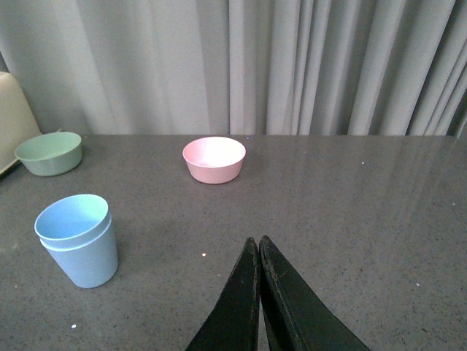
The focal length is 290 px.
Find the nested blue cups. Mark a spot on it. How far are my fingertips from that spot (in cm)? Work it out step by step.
Where the fingertips would meet: pixel (256, 244), depth ~ 10.0 cm
Nested blue cups: pixel (77, 237), depth ~ 30.1 cm
Ahead = object depth - fingertip depth = 30.1 - 10.0 = 20.1 cm
Right of the fingertips ~ -17.1 cm
Down from the fingertips ~ 3.8 cm
Total distance = sqrt(ahead**2 + right**2 + down**2) = sqrt(20.1**2 + (-17.1)**2 + 3.8**2) = 26.7 cm
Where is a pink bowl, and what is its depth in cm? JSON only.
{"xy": [213, 158], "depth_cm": 61.2}
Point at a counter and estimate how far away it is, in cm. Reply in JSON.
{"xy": [350, 205], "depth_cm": 49.3}
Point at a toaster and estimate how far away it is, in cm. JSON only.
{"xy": [12, 121], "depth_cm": 60.3}
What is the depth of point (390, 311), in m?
0.330
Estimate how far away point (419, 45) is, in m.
0.596
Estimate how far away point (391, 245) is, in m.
0.416
